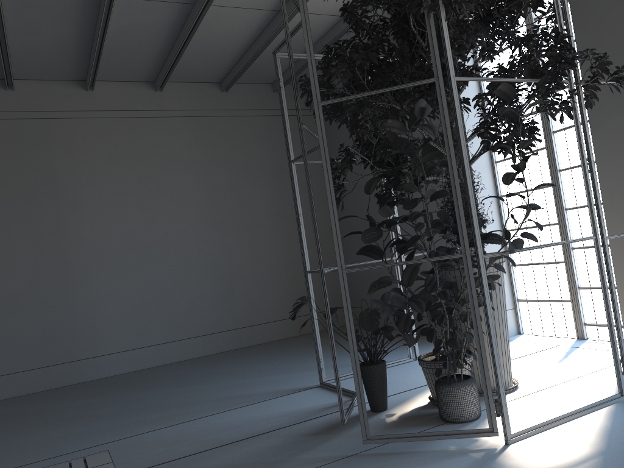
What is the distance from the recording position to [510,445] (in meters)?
3.23

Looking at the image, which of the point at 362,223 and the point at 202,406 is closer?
the point at 202,406

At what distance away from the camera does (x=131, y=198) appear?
8090 mm

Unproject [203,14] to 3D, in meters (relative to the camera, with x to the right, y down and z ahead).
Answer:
(-1.24, -2.51, 6.18)

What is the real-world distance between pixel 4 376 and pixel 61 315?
102cm

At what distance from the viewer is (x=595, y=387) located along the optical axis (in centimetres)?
407

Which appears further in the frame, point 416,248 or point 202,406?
point 202,406

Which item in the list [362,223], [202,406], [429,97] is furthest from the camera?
[362,223]

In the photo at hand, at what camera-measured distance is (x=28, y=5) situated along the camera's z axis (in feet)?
18.7

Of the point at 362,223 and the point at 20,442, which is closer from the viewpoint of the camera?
the point at 20,442

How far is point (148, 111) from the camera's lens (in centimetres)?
833

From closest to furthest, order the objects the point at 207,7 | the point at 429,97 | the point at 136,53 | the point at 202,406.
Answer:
1. the point at 429,97
2. the point at 202,406
3. the point at 207,7
4. the point at 136,53

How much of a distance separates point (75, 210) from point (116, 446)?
435 centimetres

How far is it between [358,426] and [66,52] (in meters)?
5.92

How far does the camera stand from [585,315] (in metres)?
5.72

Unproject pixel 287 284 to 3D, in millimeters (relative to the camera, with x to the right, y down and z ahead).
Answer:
(-414, 843, 9060)

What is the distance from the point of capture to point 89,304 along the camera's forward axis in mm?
7691

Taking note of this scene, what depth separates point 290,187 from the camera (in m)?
9.27

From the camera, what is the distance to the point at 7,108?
24.5 feet

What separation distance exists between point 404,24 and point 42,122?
5.70 metres

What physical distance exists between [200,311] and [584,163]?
609 centimetres

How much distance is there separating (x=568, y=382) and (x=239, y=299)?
17.8 feet

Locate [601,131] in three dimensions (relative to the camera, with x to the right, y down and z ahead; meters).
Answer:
(2.53, -0.89, 4.72)
